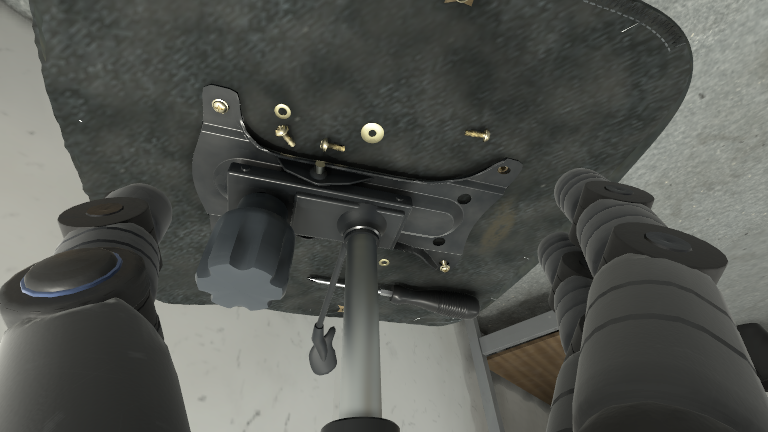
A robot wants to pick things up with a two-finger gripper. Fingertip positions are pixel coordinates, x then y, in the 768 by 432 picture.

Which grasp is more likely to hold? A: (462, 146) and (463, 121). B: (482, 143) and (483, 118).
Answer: B

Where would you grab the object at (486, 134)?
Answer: [[475, 156], [484, 104]]

